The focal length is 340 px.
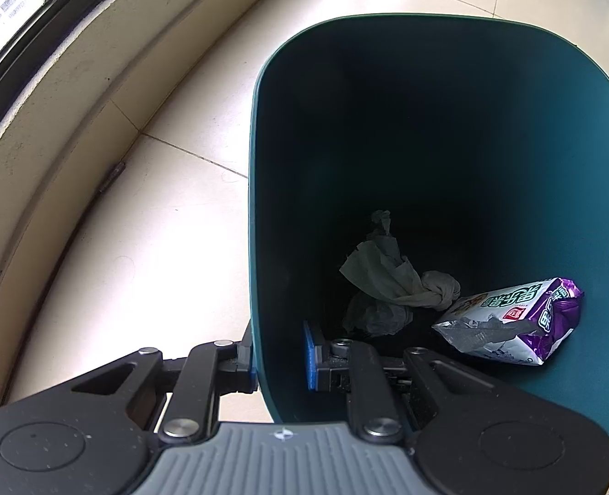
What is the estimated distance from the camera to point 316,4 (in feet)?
1.923

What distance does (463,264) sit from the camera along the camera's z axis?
1.194 ft

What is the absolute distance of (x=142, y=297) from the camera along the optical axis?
1.374 ft

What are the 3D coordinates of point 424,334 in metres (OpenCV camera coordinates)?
(0.132, 0.094, 0.347)

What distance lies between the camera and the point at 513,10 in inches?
22.34

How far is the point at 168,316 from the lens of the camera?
1.339 feet

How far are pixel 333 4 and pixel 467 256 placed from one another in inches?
22.84

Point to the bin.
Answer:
[514,132]

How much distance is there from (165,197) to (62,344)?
288mm

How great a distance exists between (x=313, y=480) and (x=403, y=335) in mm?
325

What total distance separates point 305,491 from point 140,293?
43.5cm

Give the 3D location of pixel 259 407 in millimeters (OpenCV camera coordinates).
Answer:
(-53, 195, 379)

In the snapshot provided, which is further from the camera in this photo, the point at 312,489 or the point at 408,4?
the point at 408,4

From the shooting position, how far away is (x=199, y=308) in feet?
1.334

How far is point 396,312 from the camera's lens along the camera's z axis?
1.121ft

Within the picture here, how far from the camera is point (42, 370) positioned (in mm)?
411

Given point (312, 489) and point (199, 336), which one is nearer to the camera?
point (312, 489)

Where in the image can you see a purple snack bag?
(514, 319)
